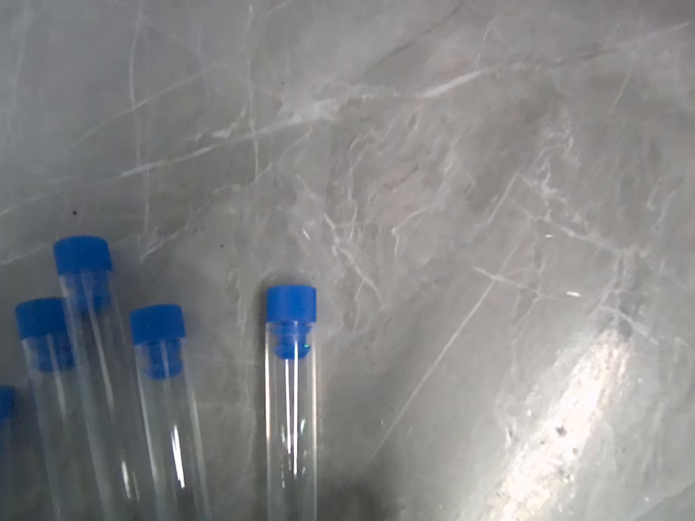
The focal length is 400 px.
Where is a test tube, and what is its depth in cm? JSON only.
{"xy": [290, 311], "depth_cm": 12.6}
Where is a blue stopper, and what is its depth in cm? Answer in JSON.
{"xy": [40, 316], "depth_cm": 12.7}
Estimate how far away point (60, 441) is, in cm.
13.1
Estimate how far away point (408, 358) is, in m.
0.126
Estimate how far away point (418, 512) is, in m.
0.122
